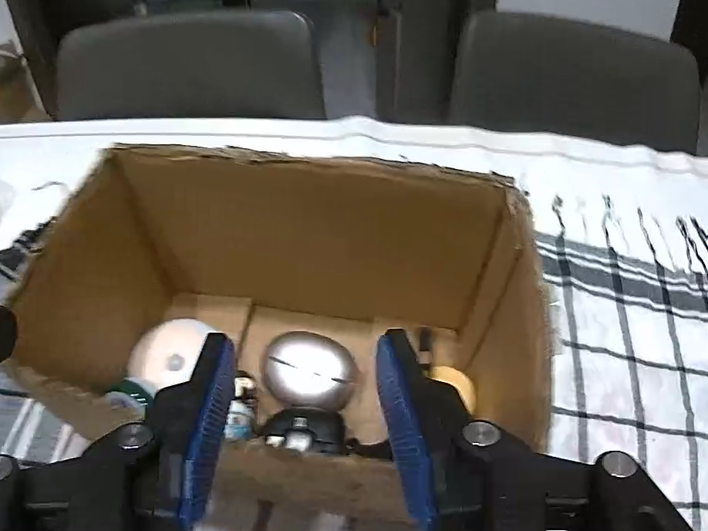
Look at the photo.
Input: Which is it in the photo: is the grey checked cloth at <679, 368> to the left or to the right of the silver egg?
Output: right
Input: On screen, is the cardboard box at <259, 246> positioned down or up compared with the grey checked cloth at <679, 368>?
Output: up
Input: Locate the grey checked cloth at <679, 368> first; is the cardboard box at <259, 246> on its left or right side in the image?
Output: left
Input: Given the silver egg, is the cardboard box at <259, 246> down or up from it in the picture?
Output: up
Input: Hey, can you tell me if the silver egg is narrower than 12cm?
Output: Yes.
